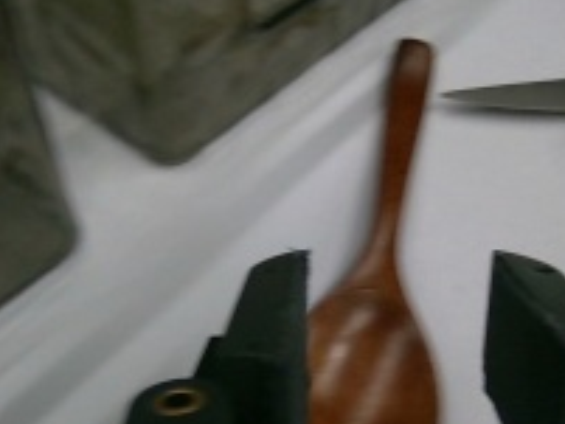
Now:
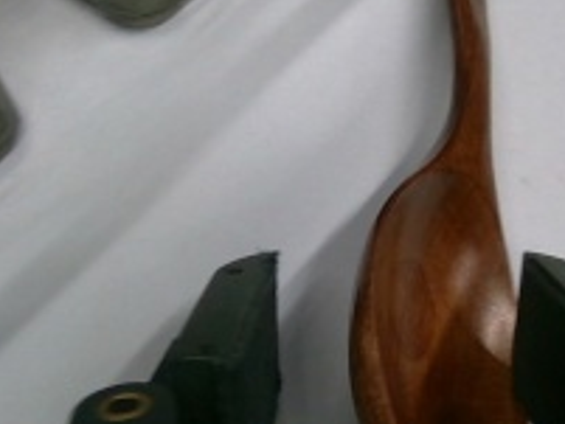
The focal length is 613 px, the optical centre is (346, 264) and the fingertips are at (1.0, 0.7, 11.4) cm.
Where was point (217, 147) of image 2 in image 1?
[226, 257]
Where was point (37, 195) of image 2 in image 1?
[89, 290]
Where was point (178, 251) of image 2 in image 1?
[196, 334]
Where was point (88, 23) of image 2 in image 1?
[133, 160]
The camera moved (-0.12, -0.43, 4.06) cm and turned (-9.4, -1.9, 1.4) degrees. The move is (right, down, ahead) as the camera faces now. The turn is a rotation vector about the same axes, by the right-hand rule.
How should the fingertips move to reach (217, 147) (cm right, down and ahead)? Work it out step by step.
In image 1: (226, 257)
Lens distortion: small
With the camera's turn undone = (226, 257) rotated by (9.4, 1.9, -1.4) degrees = (244, 158)
Shift in x = 244 - 217 = 27 px
Pixels from centre = 244 - 346 = -102 px
Depth = (focal length × move right - pixels from centre × move ahead) / shift = (613 × (-0.12) - (-102) × 4.06) / 27 = (-73.56 - (-414.12)) / 27 = 340.56 / 27 = 12.6 cm
Right of the camera = (x - centre x) × depth / focal length = (217 - 346) × 12.6 / 613 = -2.7 cm
Down from the camera = (y - centre y) × depth / focal length = (147 - 264) × 12.6 / 613 = -2.4 cm
Offset = (right, down, depth) - fingertips = (-2.7, -2.4, 12.6) - (1.0, 0.7, 11.4) = (-3.7, -3.1, 1.2) cm
Would the fingertips close on that exact spot? no
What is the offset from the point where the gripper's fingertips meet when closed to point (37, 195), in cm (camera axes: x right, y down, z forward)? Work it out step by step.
In image 1: (89, 290)
Lens distortion: small
With the camera's turn undone = (89, 290) rotated by (9.4, 1.9, -1.4) degrees = (111, 195)
Shift in x = 111 - 37 = 74 px
Pixels from centre = 111 - 346 = -235 px
Depth = (focal length × move right - pixels from centre × move ahead) / shift = (613 × (-0.12) - (-235) × 4.06) / 74 = (-73.56 - (-954.1)) / 74 = 880.54 / 74 = 11.9 cm
Right of the camera = (x - centre x) × depth / focal length = (37 - 346) × 11.9 / 613 = -6.0 cm
Down from the camera = (y - centre y) × depth / focal length = (195 - 264) × 11.9 / 613 = -1.3 cm
Offset = (right, down, depth) - fingertips = (-6.0, -1.3, 11.9) - (1.0, 0.7, 11.4) = (-7.0, -2.0, 0.5) cm
Would the fingertips close on that exact spot? no
